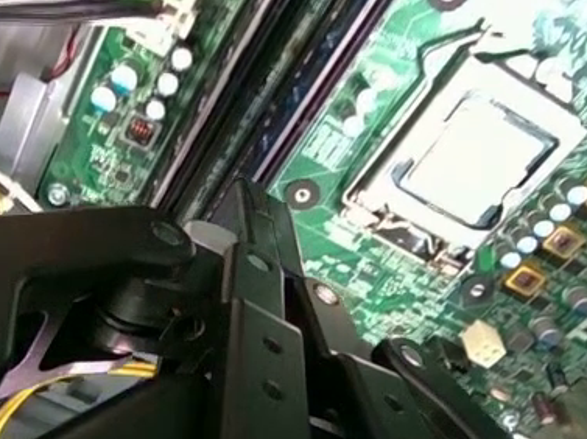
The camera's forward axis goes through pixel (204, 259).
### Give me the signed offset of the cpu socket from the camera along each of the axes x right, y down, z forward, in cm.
(8.4, -3.9, 18.7)

